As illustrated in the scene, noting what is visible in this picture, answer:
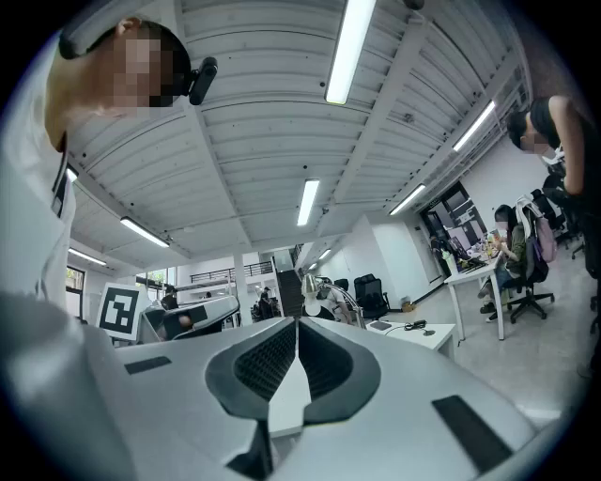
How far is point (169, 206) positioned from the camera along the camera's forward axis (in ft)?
6.393

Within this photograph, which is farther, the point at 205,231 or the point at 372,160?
the point at 205,231

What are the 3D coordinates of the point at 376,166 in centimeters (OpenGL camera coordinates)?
(150.6, 151.1, -234.2)

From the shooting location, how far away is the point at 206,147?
4.122 ft

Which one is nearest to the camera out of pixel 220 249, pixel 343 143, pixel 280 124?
pixel 280 124

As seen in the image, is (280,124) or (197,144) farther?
(280,124)

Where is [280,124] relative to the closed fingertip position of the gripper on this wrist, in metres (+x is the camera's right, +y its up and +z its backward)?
(-0.202, 1.491, -1.287)

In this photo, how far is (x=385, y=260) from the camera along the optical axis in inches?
131.23

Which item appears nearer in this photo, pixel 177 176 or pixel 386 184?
pixel 177 176

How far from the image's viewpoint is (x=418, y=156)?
2146 mm

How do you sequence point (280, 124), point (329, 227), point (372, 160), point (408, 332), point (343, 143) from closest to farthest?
point (408, 332)
point (280, 124)
point (343, 143)
point (372, 160)
point (329, 227)

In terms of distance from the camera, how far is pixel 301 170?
2146mm

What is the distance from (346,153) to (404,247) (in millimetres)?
3145

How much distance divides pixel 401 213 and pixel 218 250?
18.852 feet

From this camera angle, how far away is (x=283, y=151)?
1.760m

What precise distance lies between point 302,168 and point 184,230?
2.610 metres

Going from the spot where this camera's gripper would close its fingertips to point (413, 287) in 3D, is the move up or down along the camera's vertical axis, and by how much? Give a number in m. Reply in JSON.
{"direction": "down", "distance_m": 1.105}

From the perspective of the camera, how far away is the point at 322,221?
3.690m

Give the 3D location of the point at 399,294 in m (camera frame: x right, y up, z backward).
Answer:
(2.570, -1.249, -3.053)

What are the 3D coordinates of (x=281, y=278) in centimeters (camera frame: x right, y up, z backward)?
(-70.7, -142.3, -594.4)

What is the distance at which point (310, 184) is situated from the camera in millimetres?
1930

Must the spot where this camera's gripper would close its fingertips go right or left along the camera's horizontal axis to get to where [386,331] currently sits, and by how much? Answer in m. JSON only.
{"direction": "right", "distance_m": 0.521}

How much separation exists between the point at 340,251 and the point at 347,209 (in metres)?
1.999

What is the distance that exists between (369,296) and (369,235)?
1745 mm

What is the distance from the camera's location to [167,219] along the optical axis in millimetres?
2195

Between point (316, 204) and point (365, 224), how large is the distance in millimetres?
1698

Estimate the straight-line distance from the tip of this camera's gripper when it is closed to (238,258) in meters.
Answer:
3.997
